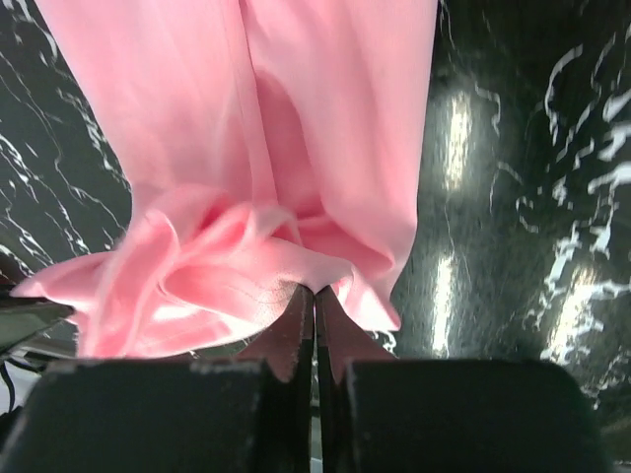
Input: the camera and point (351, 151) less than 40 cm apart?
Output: yep
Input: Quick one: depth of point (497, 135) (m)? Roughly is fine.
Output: Roughly 0.18 m from the viewpoint.
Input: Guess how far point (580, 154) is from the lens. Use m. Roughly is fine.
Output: Depth: 0.18 m.
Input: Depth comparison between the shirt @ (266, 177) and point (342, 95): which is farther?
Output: Probably the shirt @ (266, 177).
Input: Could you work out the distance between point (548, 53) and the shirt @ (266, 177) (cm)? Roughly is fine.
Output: Close to 14 cm.
